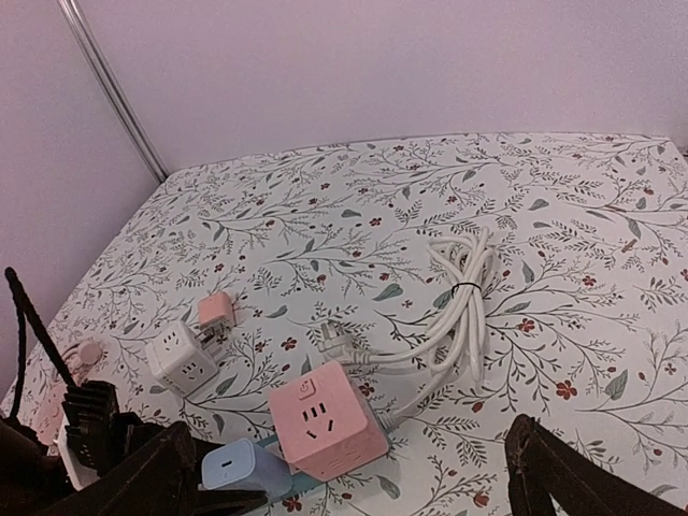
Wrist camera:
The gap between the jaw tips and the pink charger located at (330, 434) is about 0.130m.
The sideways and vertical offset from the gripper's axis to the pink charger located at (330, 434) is 0.010m left and 0.101m down.
